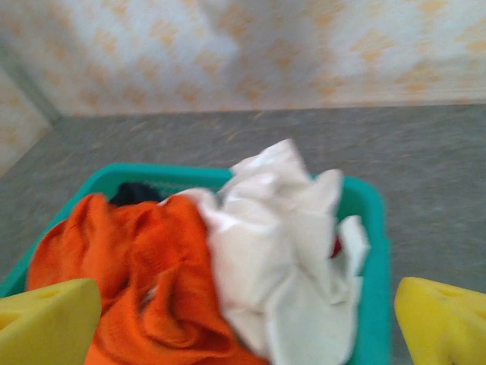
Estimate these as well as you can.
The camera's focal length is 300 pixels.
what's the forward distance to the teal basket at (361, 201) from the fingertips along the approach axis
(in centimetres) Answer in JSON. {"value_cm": 16.7}
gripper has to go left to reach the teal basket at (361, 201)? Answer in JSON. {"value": false}
